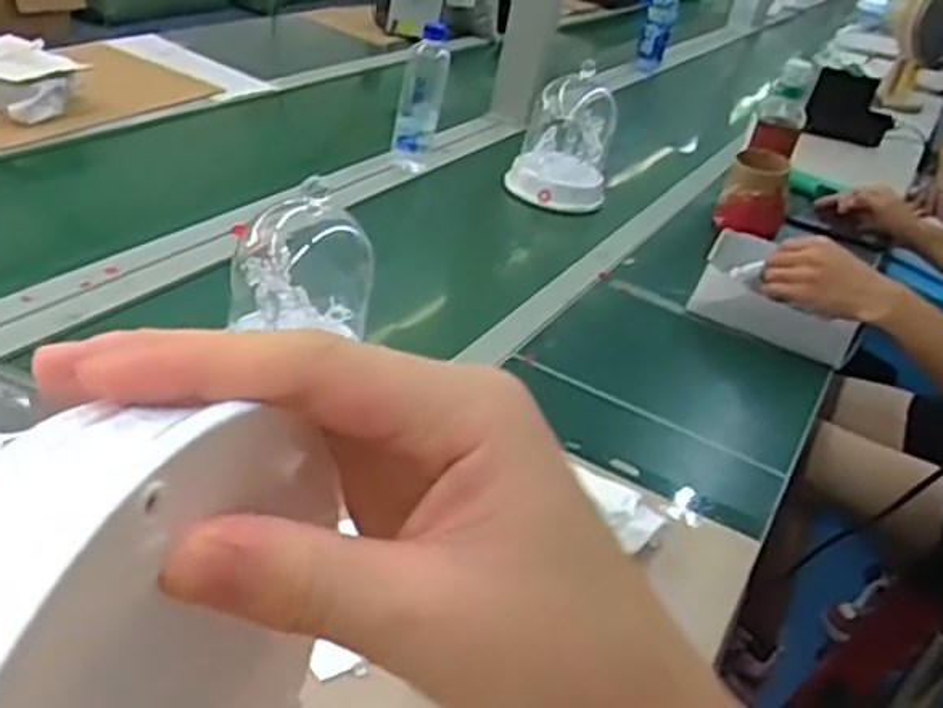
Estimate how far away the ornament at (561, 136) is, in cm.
141.3
